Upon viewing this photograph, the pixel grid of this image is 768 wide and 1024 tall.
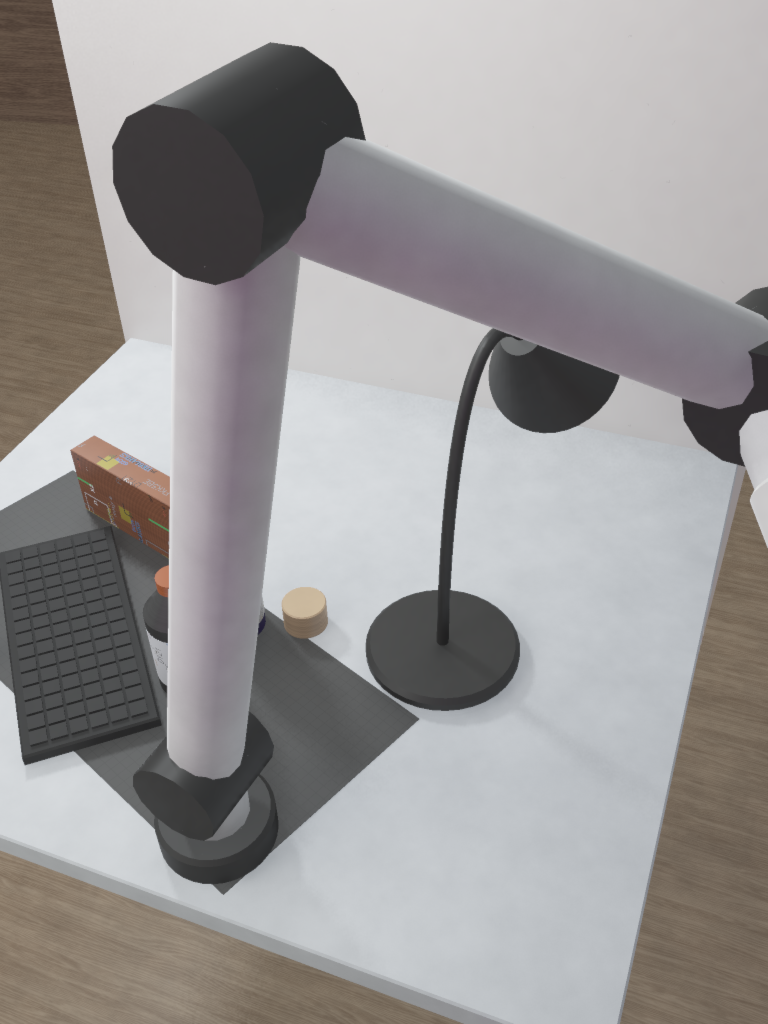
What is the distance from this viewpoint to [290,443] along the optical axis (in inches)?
53.69

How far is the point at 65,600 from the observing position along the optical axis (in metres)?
1.14

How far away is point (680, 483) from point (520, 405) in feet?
1.26

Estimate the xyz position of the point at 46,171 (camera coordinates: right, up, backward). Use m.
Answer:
(-1.389, 1.402, -4.344)

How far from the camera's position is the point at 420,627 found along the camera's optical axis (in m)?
1.09

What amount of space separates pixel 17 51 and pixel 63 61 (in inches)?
8.34

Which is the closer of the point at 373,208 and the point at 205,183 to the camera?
the point at 205,183

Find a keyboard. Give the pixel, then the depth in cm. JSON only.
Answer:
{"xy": [73, 646], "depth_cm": 108.6}

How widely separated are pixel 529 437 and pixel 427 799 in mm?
560

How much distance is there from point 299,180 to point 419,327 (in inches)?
36.47

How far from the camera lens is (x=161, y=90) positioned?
129.2 cm

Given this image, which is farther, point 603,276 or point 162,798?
point 162,798

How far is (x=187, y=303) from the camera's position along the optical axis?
1.676 feet

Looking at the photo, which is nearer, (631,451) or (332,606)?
(332,606)

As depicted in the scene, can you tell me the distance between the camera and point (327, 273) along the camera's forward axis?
1.37 metres

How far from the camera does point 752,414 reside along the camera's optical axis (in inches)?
24.35

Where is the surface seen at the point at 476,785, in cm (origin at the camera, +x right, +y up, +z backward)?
(8.5, -25.0, -96.5)

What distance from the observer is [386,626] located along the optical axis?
109.2 centimetres
